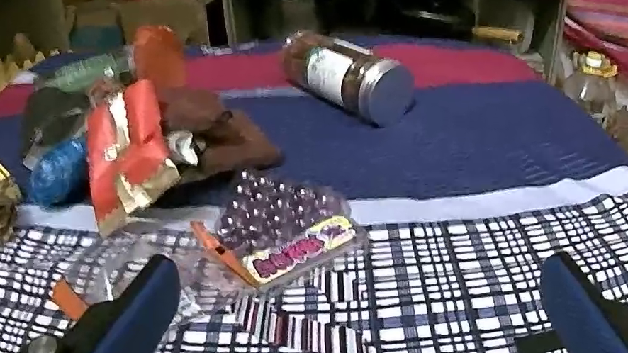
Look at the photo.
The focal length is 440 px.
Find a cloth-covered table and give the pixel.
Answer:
(427,129)
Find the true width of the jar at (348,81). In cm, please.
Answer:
5.9 cm
